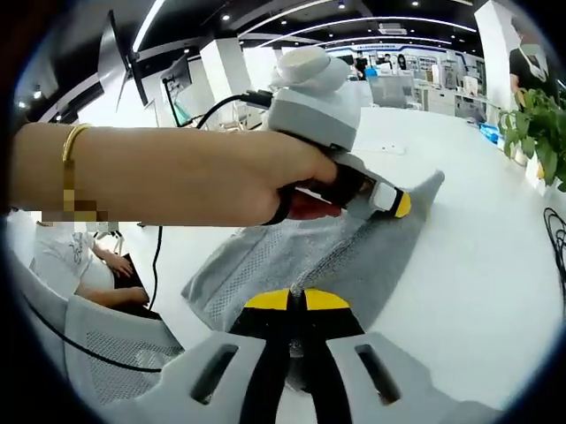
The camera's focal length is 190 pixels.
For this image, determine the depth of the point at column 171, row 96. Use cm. roughly 140.1 centimeters
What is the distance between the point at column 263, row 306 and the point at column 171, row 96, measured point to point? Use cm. roughly 218.5 centimeters
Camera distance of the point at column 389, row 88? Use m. roughly 1.785 meters
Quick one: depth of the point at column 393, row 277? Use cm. roughly 18.7 centimeters
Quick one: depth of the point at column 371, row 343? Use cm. roughly 5.3 centimeters
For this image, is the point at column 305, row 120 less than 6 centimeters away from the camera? no
